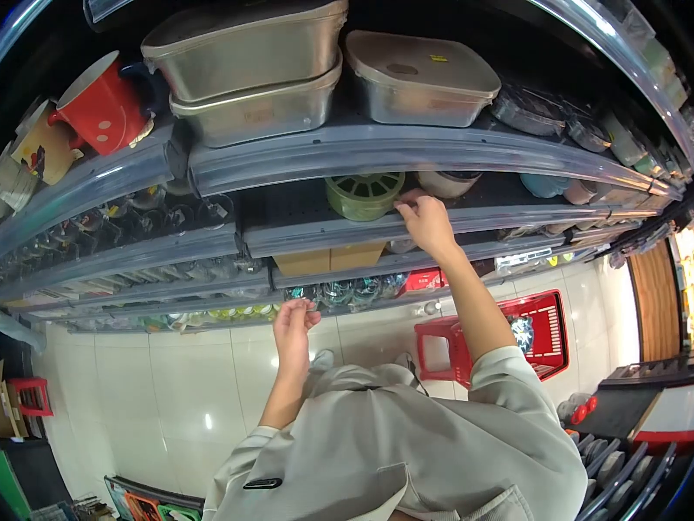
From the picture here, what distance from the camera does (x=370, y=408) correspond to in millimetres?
328

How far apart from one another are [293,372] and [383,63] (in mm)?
438

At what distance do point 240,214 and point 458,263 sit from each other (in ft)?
1.313

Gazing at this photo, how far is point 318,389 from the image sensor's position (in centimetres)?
48.4

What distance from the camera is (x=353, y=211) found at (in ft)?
1.641

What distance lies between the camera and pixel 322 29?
165 millimetres

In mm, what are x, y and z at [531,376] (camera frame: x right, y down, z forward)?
(267, 165, 289)

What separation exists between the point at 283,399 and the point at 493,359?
1.076 feet

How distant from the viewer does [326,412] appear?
331mm

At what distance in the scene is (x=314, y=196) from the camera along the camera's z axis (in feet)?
1.706

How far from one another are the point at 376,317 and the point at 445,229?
1040 millimetres

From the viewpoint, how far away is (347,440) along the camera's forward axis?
10.17 inches

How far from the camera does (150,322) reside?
1.011 m

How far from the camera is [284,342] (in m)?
0.403

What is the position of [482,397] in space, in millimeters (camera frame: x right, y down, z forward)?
(213, 212, 337)

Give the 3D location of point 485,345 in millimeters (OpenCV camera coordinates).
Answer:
(212, 128, 353)
